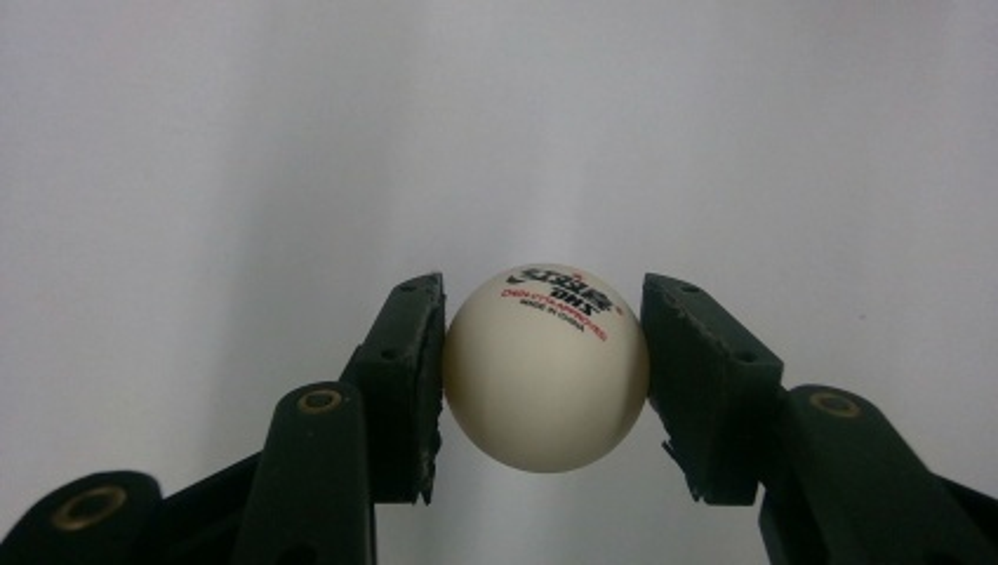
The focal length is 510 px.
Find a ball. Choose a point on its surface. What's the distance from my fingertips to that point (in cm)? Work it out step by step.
Where the fingertips would meet: pixel (545, 312), depth ≈ 11.2 cm
Ball: pixel (544, 349), depth ≈ 7.4 cm
Ahead = object depth - fingertip depth = 7.4 - 11.2 = -3.8 cm
Right of the fingertips ≈ -0.4 cm
Down from the fingertips ≈ 0.3 cm
Total distance = √(ahead² + right² + down²) = √((-3.8)² + (-0.4)² + 0.3²) = 3.8 cm
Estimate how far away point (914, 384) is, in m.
0.179
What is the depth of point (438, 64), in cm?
20.1
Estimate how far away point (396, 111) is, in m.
0.201
